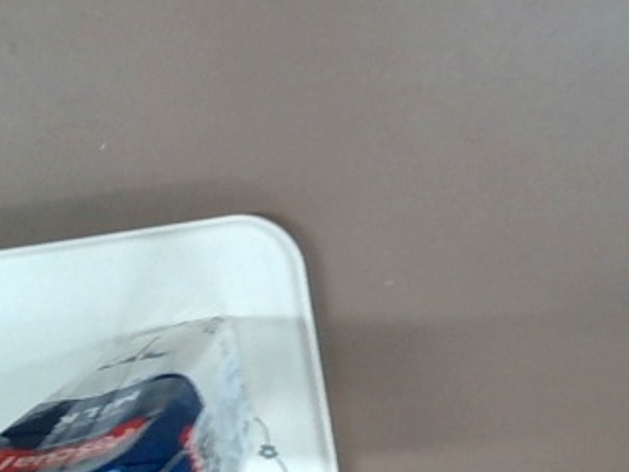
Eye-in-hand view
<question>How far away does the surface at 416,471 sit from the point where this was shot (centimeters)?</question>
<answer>Somewhere near 44.7 cm.</answer>
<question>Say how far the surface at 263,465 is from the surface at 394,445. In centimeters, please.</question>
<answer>It comes to 7.9 cm.</answer>
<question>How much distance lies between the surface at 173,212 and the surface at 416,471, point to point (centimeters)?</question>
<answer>Roughly 20.8 cm.</answer>
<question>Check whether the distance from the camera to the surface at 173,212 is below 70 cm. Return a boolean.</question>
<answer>True</answer>
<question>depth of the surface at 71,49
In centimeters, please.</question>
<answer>Around 41.4 cm.</answer>
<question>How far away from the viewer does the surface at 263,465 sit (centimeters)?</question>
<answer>I'd say 44.6 cm.</answer>
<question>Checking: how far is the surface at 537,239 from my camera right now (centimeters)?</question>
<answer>The camera is 41.6 cm from the surface at 537,239.</answer>
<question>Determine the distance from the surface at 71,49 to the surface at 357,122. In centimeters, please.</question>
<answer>approx 15.7 cm</answer>
